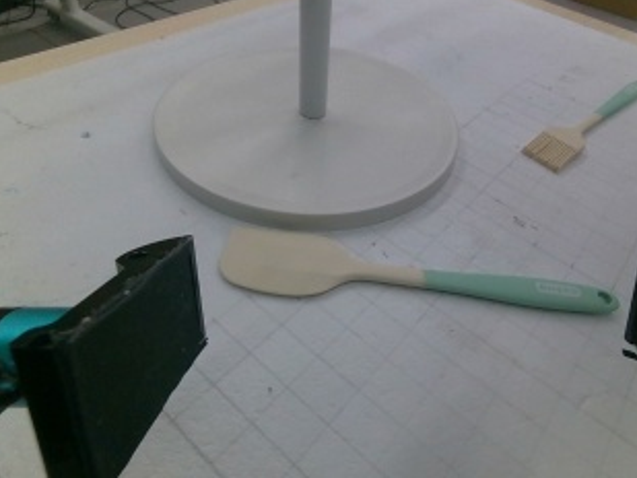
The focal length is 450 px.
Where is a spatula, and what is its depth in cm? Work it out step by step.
Pixel: (396, 279)
Opposite edges: (222, 256), (617, 302)
Size in pixels = √((617 - 222)² + (302 - 256)²) = 398 px
Actual size ≈ 20.7 cm
Distance from the camera = focal length × actual size / size in pixels = 450 × 20.7 / 398 = 23.4 cm
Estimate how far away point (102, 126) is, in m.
0.30
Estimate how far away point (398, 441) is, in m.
0.18
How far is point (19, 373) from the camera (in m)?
0.06
